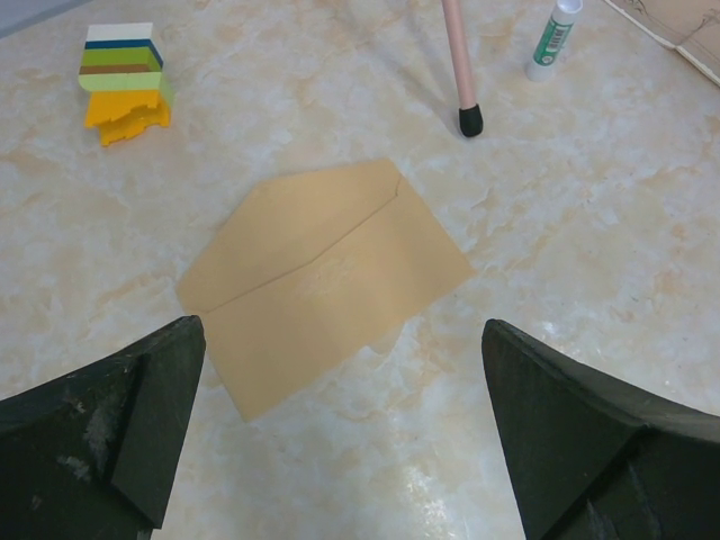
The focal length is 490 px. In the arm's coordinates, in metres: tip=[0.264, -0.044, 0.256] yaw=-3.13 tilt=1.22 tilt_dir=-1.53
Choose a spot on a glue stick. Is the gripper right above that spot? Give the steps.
Glue stick: pixel (564, 23)
Spot straight below the gripper: (367, 402)
Error right in the picture ≈ 0.165 m
Error up in the picture ≈ 0.284 m
Picture right, in the arm's axes = (cos(yaw), sin(yaw)) = (cos(-3.13), sin(-3.13)) = (-1.000, -0.012)
Picture up, in the arm's axes = (-sin(yaw), cos(yaw)) = (0.012, -1.000)
Move = error right × picture right + error up × picture up = 0.165 × (-1.000, -0.012) + 0.284 × (0.012, -1.000) = (-0.162, -0.286) m
Target = tip + move = (0.264, -0.044) + (-0.162, -0.286) = (0.102, -0.330) m
Distance to move = √((-0.162)² + (-0.286)²) = 0.329 m
Lined up (within 0.02 m)? 0.329 ≥ 0.02, so no
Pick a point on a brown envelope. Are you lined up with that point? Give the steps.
Brown envelope: pixel (332, 255)
Spot straight below the gripper: (367, 402)
Error right in the picture ≈ -0.027 m
Error up in the picture ≈ 0.119 m
Picture right, in the arm's axes = (cos(yaw), sin(yaw)) = (cos(-3.13), sin(-3.13)) = (-1.000, -0.012)
Picture up, in the arm's axes = (-sin(yaw), cos(yaw)) = (0.012, -1.000)
Move = error right × picture right + error up × picture up = -0.027 × (-1.000, -0.012) + 0.119 × (0.012, -1.000) = (0.028, -0.119) m
Target = tip + move = (0.264, -0.044) + (0.028, -0.119) = (0.292, -0.163) m
Distance to move = √(0.028² + (-0.119)²) = 0.122 m
Lined up (within 0.02 m)? 0.122 ≥ 0.02, so no
